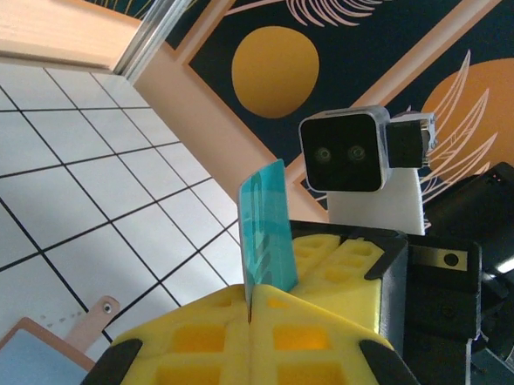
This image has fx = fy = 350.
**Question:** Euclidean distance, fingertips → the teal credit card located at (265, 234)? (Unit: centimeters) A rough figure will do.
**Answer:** 2 centimeters in a straight line.

